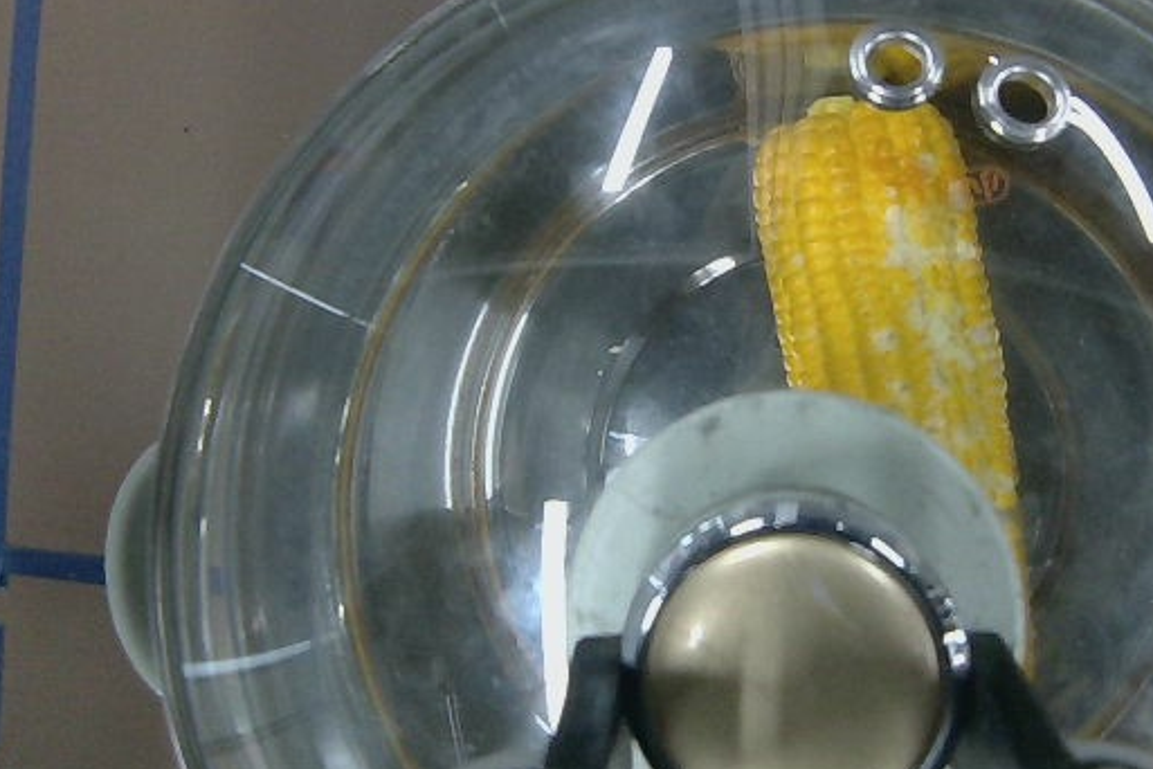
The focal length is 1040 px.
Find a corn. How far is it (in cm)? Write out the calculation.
Pixel: (864, 185)
Edges: (785, 358), (992, 318)
Apparent size = √((992 - 785)² + (358 - 318)²) = 211 px
True size ≈ 4.9 cm
Depth = focal length × true size / apparent size = 1040 × 4.9 / 211 = 24.2 cm
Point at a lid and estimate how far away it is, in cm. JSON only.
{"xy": [918, 163], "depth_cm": 23.4}
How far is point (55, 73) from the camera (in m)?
0.356
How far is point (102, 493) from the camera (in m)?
0.353
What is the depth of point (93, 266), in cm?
35.4
